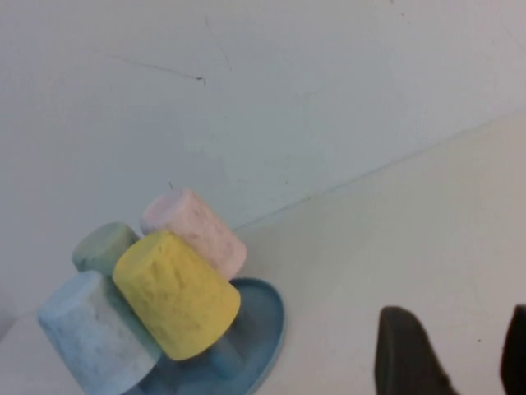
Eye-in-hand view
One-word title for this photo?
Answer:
Cups
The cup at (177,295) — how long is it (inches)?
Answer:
About 4.0 inches.
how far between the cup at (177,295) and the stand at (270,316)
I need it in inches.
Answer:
About 4.8 inches.
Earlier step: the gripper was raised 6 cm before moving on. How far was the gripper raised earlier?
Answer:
6 cm
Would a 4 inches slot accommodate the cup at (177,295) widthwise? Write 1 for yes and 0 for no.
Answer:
1
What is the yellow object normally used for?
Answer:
It is used for holding drinks.
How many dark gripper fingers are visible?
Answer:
Two fingers
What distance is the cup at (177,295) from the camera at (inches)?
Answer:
About 14.8 inches.
